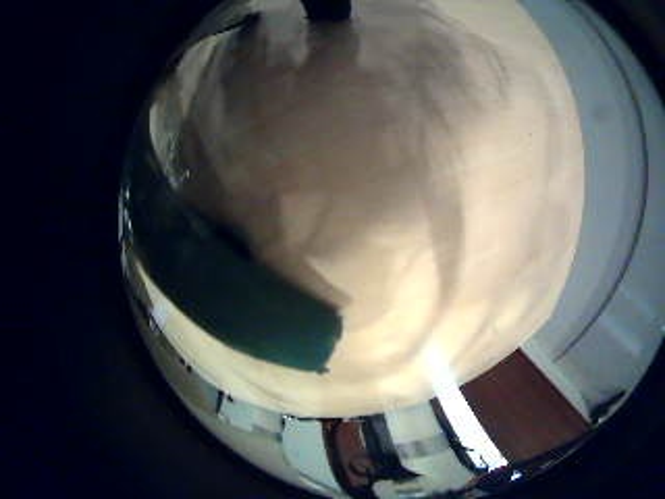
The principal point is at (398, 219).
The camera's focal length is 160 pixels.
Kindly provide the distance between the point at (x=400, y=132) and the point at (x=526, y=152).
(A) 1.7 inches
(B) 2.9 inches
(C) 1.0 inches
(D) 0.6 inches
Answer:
B
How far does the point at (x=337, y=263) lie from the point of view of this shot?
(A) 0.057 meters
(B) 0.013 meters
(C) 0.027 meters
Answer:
A
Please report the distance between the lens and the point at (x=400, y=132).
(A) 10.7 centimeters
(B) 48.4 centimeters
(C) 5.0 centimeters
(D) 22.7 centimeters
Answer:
C
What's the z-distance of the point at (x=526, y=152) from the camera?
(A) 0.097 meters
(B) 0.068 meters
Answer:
B
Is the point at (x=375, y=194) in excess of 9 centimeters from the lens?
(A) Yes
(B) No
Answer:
B
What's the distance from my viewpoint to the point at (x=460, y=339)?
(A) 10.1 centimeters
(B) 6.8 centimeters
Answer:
A
